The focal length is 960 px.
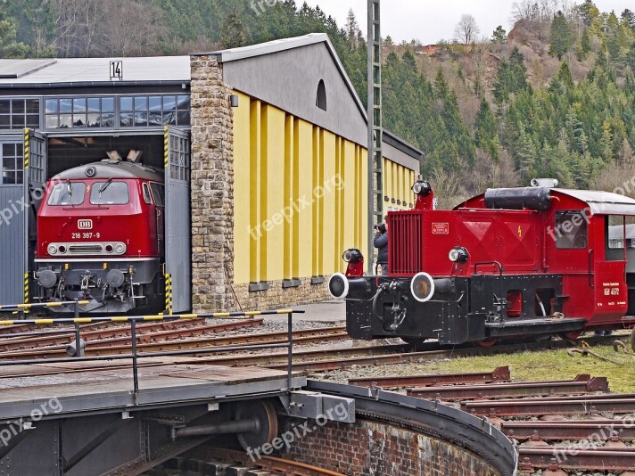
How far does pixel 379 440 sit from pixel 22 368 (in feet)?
14.7

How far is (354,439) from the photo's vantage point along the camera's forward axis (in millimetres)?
10179

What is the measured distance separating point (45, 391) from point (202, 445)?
8.16 feet

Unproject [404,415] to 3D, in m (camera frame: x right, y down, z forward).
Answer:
(0.87, 1.78, 9.62)

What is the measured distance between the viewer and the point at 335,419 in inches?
395

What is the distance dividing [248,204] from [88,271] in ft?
19.2

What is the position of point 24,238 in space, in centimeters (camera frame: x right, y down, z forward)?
(-664, 1, 2178)

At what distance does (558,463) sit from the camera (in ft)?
24.5

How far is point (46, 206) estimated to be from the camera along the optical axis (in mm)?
20454

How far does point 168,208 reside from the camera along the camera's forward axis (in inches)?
836

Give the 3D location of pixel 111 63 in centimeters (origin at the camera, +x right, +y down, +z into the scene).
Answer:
(-502, -424, 2339)

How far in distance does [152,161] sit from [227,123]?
312cm

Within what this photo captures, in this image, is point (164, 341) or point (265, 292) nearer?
point (164, 341)

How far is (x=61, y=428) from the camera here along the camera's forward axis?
29.6 ft

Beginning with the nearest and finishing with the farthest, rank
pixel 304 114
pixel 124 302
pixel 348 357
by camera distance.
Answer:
pixel 348 357 → pixel 124 302 → pixel 304 114

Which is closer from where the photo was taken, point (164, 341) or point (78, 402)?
point (78, 402)

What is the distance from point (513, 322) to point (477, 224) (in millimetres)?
1544

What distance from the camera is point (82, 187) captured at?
20.4 m

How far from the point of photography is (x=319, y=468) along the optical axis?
10039mm

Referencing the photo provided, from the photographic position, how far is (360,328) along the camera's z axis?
14358 mm

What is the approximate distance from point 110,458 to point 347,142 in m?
26.4

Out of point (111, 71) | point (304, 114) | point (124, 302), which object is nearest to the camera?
point (124, 302)

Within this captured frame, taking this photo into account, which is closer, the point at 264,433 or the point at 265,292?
the point at 264,433
